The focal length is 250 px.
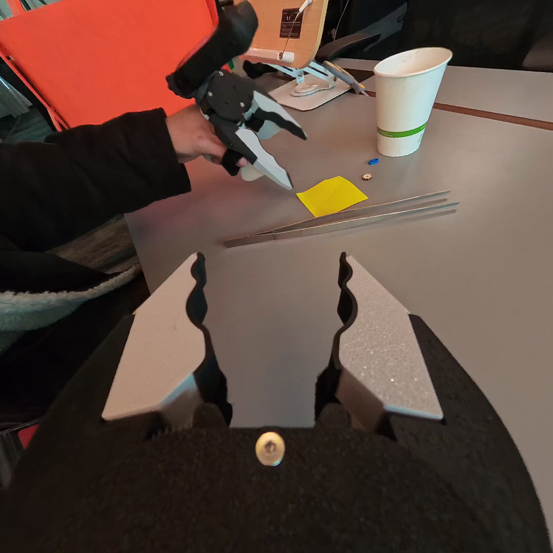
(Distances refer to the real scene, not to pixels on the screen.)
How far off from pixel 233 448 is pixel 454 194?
0.381 metres

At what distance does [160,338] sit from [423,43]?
46.67 inches

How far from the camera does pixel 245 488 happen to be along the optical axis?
0.044 metres

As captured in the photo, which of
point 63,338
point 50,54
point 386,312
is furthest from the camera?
point 50,54

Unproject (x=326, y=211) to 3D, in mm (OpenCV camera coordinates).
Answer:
(70, -93, 353)

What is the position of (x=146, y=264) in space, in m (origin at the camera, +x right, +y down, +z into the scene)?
(-0.199, -0.018, 0.373)

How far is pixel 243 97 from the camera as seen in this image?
0.322 metres

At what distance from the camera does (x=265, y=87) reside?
2.532ft

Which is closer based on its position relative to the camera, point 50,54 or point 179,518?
point 179,518

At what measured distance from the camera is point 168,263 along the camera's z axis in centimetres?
36.3

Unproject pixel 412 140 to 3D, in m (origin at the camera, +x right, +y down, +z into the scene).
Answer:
(0.201, -0.202, 0.371)

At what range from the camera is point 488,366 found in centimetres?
19.5

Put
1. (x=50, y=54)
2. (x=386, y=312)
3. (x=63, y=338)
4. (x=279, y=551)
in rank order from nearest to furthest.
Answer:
(x=279, y=551), (x=386, y=312), (x=63, y=338), (x=50, y=54)

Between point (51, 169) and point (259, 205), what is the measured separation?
10.72 inches

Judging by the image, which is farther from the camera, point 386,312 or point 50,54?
point 50,54

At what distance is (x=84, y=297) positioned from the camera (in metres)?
0.326

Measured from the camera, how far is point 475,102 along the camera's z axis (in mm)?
434

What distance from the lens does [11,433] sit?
0.218 metres

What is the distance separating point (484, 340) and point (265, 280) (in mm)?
216

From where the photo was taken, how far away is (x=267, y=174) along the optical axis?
1.106 feet

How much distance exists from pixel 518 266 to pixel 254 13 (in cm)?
35.3

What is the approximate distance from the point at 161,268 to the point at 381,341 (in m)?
0.348

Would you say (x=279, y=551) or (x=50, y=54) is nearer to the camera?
(x=279, y=551)
